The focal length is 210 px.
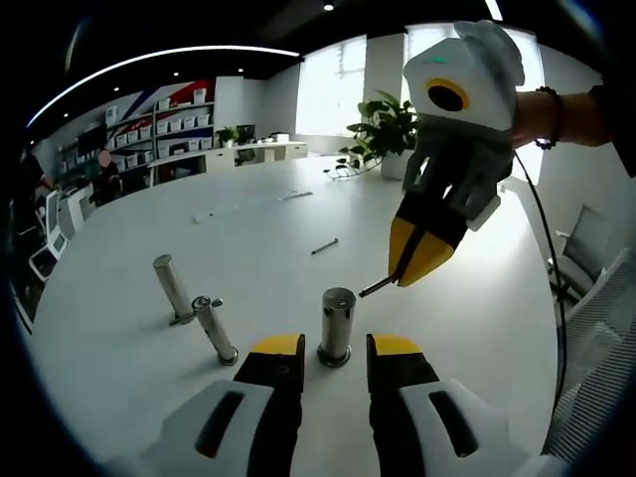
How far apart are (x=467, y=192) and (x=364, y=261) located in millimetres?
169

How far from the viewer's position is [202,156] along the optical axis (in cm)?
229.2

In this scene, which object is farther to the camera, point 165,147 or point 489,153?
point 165,147

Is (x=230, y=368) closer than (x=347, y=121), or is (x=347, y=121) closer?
(x=230, y=368)

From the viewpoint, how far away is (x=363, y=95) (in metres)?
2.490

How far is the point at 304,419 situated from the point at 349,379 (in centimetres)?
4.6

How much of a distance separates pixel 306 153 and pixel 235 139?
119.8 cm

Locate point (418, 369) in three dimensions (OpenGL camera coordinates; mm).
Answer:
(35, -51, -68)

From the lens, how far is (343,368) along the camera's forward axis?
0.139m

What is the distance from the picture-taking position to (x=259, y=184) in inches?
23.31

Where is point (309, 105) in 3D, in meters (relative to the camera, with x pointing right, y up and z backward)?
(-0.411, 2.669, -3.505)

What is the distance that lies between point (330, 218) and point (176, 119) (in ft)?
16.684

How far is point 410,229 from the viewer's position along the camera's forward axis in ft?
0.468

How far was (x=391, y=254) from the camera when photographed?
15.3 centimetres

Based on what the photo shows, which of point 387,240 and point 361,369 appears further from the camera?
point 387,240

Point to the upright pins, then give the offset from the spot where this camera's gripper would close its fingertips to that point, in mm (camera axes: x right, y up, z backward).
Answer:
[337, 322], offset (1, 11, -3)

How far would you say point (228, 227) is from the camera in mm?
335

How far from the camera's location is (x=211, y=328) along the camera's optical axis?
4.31 inches
